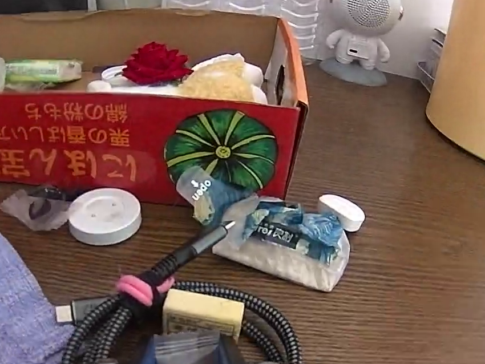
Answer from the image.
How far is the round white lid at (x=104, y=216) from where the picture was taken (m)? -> 0.225 m
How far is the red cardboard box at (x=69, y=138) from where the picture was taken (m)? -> 0.223 m
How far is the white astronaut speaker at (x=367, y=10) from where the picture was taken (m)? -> 0.378 m
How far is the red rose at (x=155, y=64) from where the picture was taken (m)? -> 0.340 m
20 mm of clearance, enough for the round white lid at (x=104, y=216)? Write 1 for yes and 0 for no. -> 0
